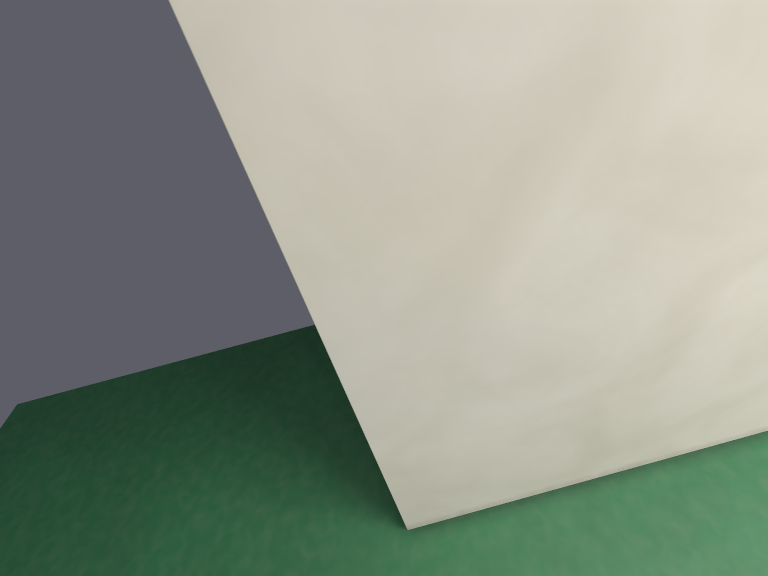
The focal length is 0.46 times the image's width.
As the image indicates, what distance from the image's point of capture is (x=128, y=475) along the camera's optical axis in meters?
1.496

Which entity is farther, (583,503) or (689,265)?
(583,503)

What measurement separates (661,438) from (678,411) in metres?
0.143

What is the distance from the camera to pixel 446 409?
77.1 centimetres

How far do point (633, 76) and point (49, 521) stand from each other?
2178mm

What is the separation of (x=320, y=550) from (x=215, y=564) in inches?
13.86

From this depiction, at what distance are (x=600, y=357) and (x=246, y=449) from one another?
1338mm

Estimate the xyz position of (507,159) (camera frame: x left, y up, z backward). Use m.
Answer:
(-0.152, 0.158, -0.452)

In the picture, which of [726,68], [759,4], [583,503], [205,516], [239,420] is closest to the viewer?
[759,4]

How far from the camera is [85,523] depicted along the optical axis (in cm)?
137.8

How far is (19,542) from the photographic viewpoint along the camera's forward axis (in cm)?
137.2

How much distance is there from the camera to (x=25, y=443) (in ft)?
5.676

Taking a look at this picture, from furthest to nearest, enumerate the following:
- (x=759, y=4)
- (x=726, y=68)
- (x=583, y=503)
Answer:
(x=583, y=503), (x=726, y=68), (x=759, y=4)

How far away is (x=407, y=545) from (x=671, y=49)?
4.267 feet

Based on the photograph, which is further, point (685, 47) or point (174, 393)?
point (174, 393)

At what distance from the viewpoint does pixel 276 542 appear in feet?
3.950

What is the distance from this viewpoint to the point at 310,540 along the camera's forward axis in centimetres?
118.9

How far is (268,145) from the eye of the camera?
39.4cm

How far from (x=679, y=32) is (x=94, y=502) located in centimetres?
210.3

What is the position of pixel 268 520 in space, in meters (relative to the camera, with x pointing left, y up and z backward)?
(0.396, -0.798, -1.260)

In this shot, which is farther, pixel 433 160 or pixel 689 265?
pixel 689 265

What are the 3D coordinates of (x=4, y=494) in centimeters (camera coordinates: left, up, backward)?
(159.3, -86.7, -154.1)

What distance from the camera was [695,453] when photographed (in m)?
1.165
